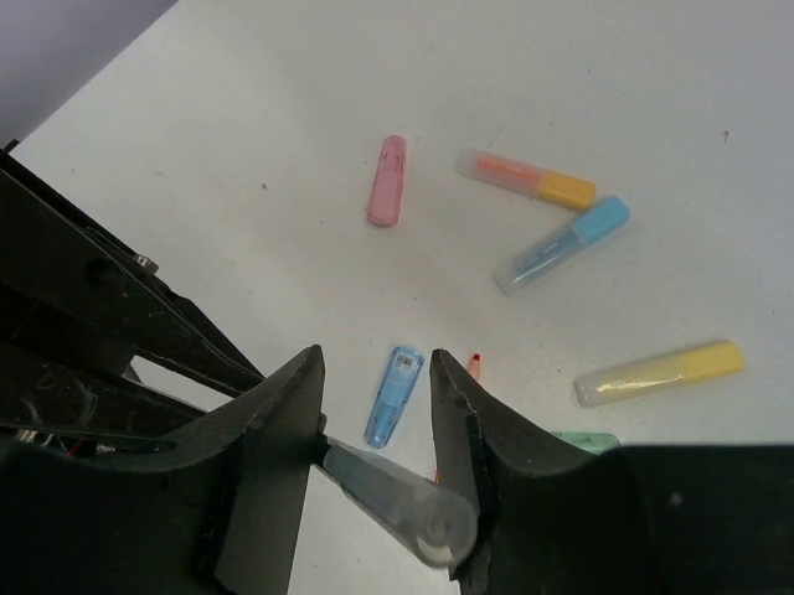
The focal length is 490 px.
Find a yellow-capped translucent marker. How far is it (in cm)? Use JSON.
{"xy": [715, 360], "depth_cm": 35.7}
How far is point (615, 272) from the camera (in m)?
0.397
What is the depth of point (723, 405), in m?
0.365
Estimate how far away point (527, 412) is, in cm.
39.0
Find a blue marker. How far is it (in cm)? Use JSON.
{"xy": [608, 216], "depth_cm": 39.0}
